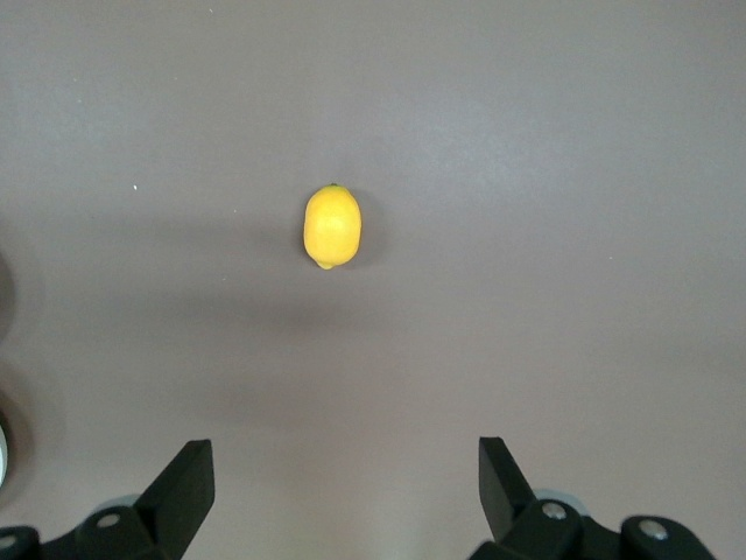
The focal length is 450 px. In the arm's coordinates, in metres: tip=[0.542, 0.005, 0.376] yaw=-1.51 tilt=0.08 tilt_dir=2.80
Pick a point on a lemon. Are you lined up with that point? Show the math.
Lemon: at (332, 226)
Going straight down, the gripper lands at: (373, 271)
Error right in the image ≈ -0.040 m
Error up in the image ≈ 0.058 m
Image right, in the arm's axes = (cos(yaw), sin(yaw)) = (cos(-1.51), sin(-1.51)) = (0.061, -0.998)
Image up, in the arm's axes = (-sin(yaw), cos(yaw)) = (0.998, 0.061)
Move = error right × image right + error up × image up = -0.040 × (0.061, -0.998) + 0.058 × (0.998, 0.061) = (0.055, 0.043) m
Target = tip + move = (0.542, 0.005) + (0.055, 0.043) = (0.597, 0.048) m
Length of the move = √(0.055² + 0.043²) = 0.070 m
Lined up (within 0.02 m)? 0.070 ≥ 0.02, so no
